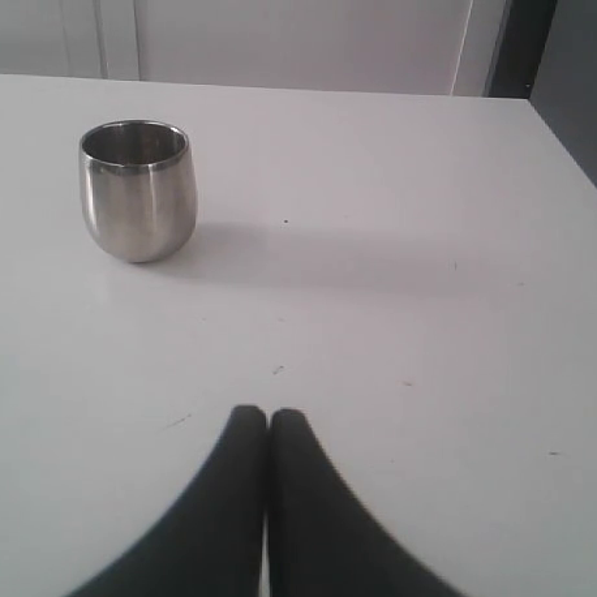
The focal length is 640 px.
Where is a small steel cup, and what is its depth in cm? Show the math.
Location: (134, 222)
Edge pixels: (133, 120), (143, 262)
Size in pixels = √((143 - 133)² + (262 - 120)²) = 142 px
Real size ≈ 9.8 cm
Distance = focal length · real size / size in pixels = 640 · 9.8 / 142 = 44.2 cm
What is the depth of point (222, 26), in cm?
102.5
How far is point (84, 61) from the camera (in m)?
1.103
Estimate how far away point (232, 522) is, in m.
0.079
